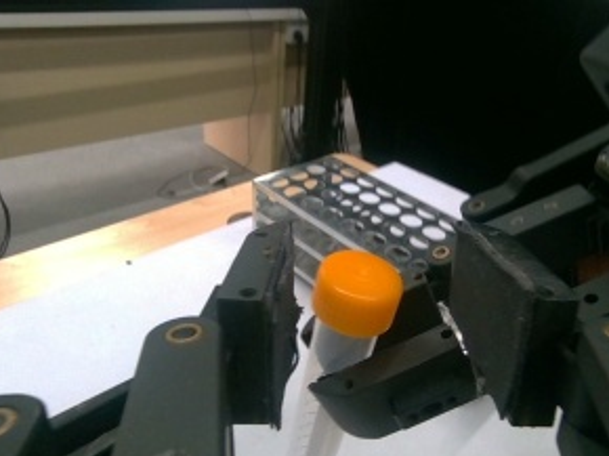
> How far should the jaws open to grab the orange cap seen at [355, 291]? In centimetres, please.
about 2.1 centimetres
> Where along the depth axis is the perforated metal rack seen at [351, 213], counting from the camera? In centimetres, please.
about 37.8 centimetres
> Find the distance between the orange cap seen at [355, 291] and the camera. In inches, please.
about 4.4 inches
